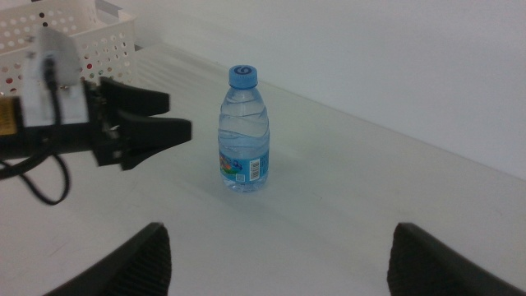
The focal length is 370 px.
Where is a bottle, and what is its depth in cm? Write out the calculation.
Position in the image: (243, 131)
Endpoints: (218, 128), (269, 128)
Span in pixels = 269 - 218 = 51 px
True span ≈ 6.1 cm
Depth = focal length × true span / span in pixels = 370 × 6.1 / 51 = 44.3 cm
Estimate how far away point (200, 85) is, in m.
0.730
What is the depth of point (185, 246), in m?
0.426
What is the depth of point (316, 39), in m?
0.630
